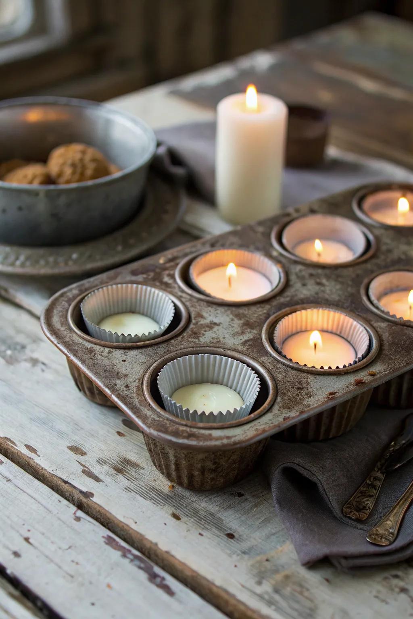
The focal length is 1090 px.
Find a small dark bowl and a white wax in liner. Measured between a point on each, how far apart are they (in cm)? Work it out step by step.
Small dark bowl: pixel (306, 136), depth ≈ 90.8 cm
White wax in liner: pixel (238, 285), depth ≈ 73.7 cm
Offset across the image ≈ 14.2 cm
Depth offset = 90.8 − 73.7 = 17.1 cm
Total distance = √(offset across the image² + depth offset²) = √(14.2² + 17.1²) = 22.2 cm
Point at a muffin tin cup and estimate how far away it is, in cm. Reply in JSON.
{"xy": [203, 464], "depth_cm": 62.0}
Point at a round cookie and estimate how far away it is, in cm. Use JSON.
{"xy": [76, 164], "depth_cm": 78.7}
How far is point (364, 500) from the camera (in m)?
0.632
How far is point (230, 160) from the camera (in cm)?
83.5
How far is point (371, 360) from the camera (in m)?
0.651
